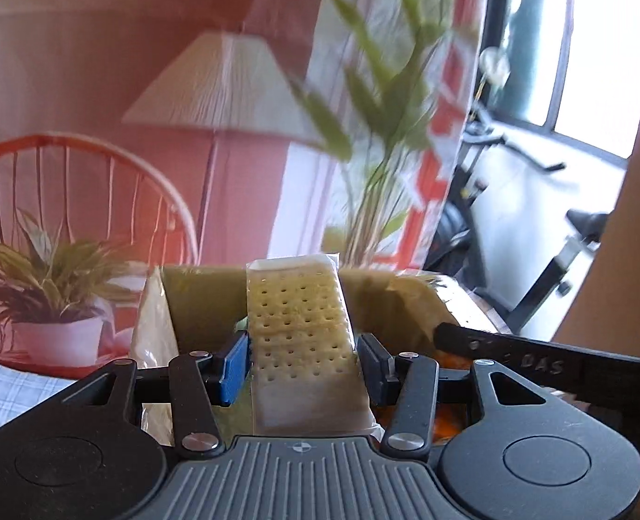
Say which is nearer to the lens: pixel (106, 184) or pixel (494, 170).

Pixel (106, 184).

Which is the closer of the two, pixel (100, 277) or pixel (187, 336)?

Pixel (187, 336).

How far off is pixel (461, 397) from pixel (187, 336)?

25.6 centimetres.

